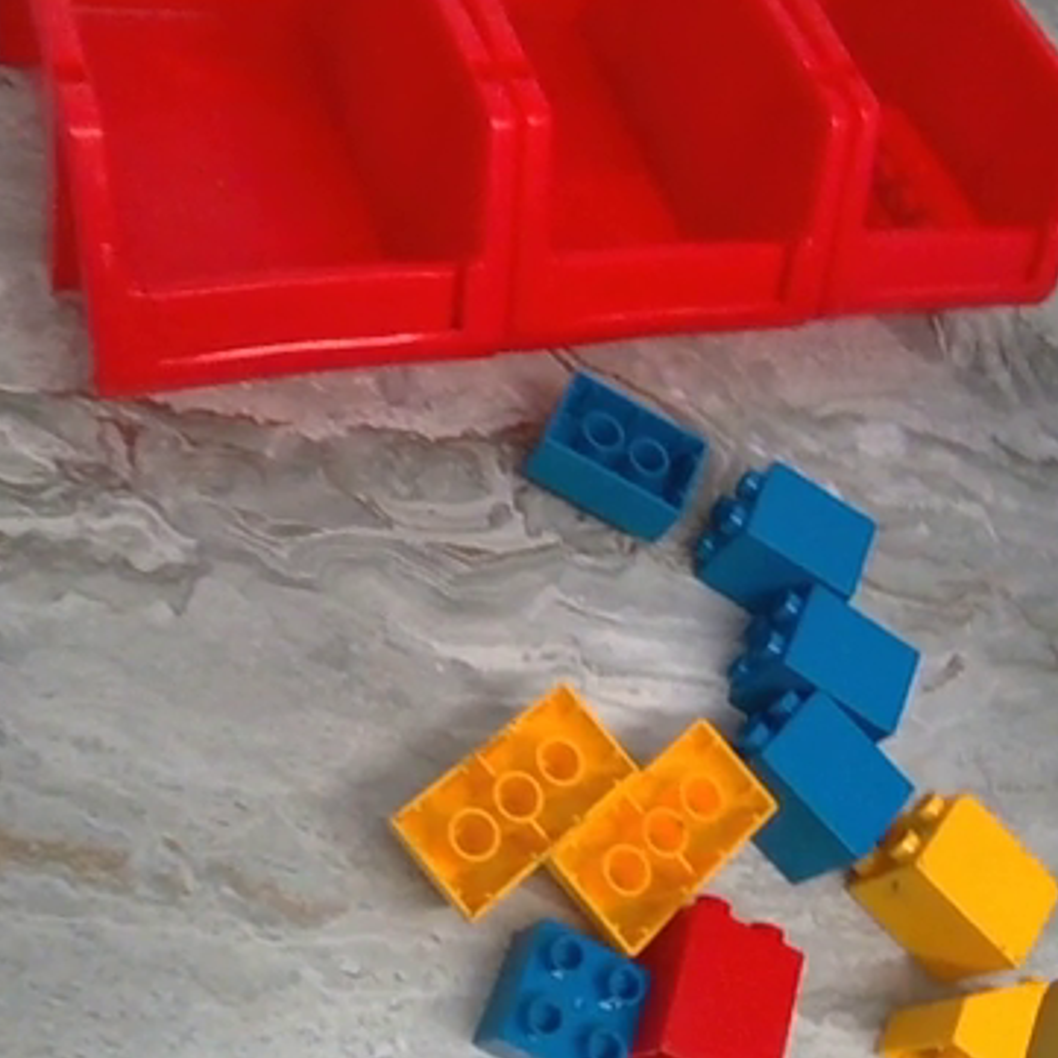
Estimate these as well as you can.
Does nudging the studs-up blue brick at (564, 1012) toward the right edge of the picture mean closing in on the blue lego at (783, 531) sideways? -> Yes
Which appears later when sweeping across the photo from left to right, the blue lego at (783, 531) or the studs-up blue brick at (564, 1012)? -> The blue lego
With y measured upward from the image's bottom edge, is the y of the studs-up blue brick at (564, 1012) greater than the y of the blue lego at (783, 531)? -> No
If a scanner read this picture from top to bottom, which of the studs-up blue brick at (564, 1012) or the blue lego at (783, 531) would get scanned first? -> The blue lego
